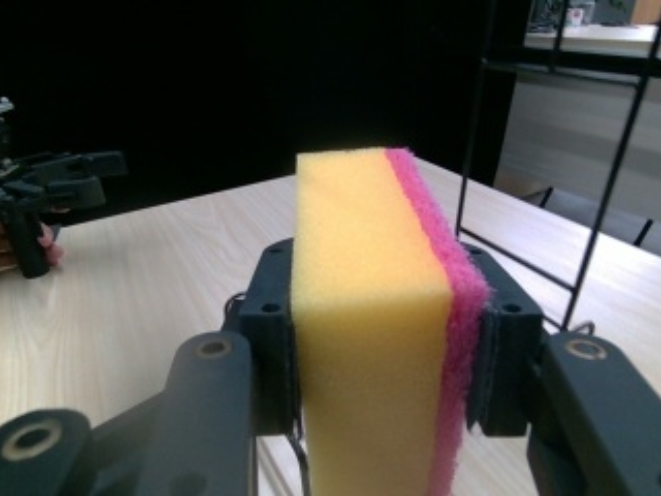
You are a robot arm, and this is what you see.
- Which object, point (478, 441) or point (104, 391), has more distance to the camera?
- Point (104, 391).
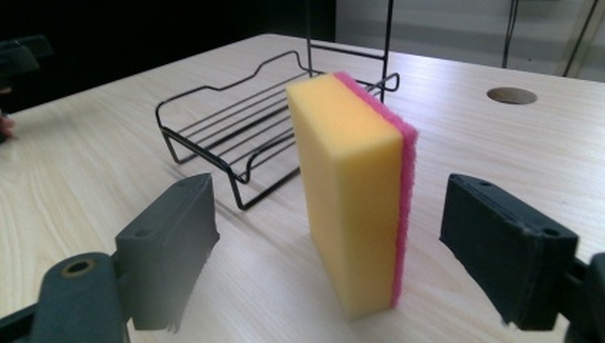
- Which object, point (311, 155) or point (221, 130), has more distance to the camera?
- Point (221, 130).
